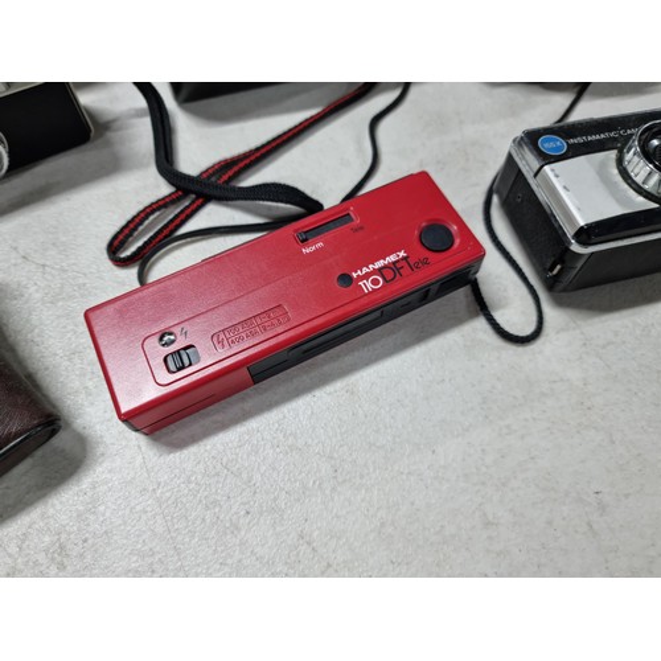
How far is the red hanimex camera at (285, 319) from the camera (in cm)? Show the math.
Endpoints: (105, 379), (458, 211)
Physical size: about 15.1 cm
Size in the image = sqrt((458 - 105)^2 + (379 - 211)^2) = 391 px
Focal length: about 590 px
Depth = focal length * physical size / size in the image = 590 * 15.1 / 391 = 22.8 cm
